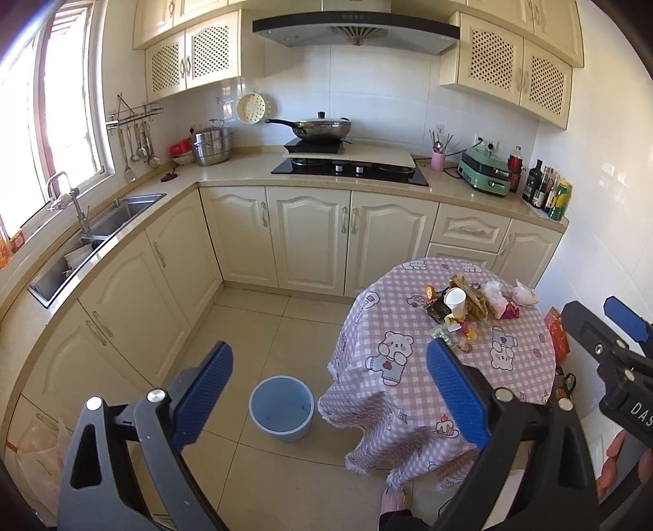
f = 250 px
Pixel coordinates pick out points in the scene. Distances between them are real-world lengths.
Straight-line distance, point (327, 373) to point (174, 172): 151.3 cm.
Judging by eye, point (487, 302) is 58.7 cm from the camera.
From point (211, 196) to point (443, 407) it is 133.5 cm.
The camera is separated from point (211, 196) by 118.9 cm.
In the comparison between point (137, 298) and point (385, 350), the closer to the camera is point (385, 350).
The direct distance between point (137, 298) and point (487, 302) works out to 125.6 cm.
